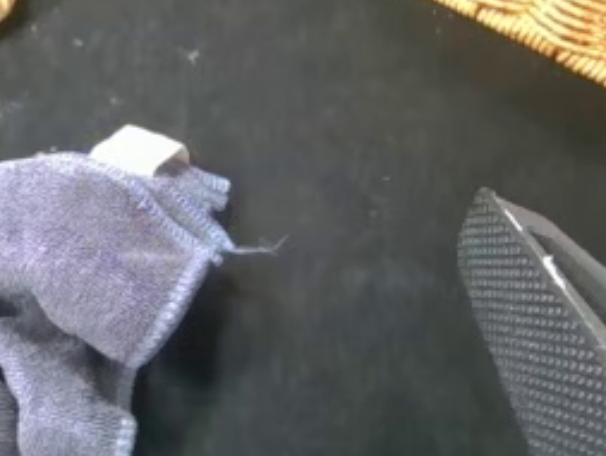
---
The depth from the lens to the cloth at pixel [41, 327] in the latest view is 24 cm.
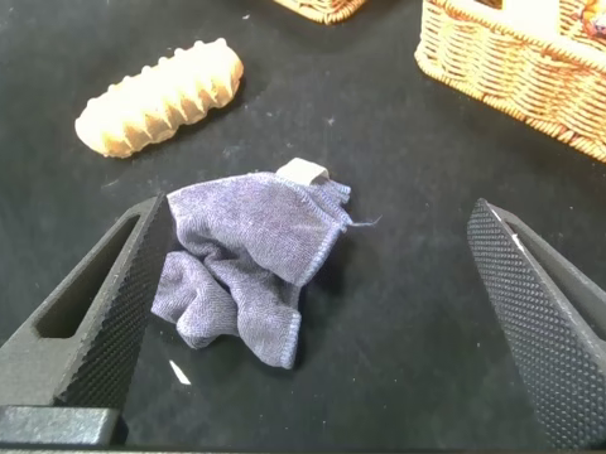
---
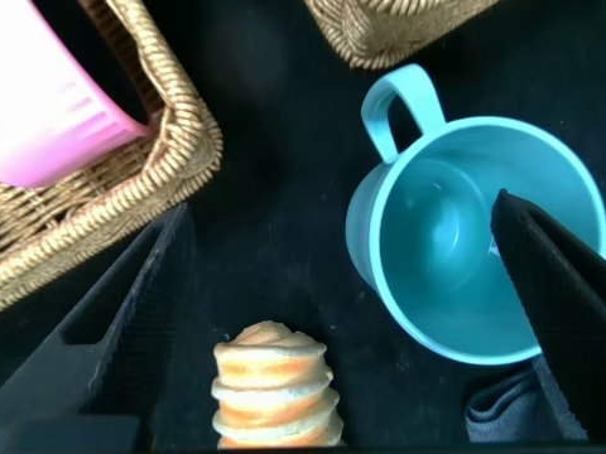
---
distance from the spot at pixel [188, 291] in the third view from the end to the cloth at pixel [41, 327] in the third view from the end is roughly 5 cm
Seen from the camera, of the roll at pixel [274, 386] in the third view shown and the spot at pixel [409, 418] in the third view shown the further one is the spot at pixel [409, 418] in the third view shown.
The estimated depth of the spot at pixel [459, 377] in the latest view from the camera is 23 cm.
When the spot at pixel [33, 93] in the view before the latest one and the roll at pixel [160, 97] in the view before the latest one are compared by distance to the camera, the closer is the roll at pixel [160, 97] in the view before the latest one.
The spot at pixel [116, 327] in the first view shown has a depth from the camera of 23 cm.
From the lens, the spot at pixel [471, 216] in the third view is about 20 cm away.
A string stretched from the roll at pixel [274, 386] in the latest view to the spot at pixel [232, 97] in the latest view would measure 15 cm.
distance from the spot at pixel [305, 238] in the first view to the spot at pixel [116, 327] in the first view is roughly 8 cm
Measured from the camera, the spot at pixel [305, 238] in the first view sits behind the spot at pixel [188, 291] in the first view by 4 cm.
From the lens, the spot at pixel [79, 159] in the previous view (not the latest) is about 36 cm away.
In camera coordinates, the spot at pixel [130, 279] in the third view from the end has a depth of 23 cm.
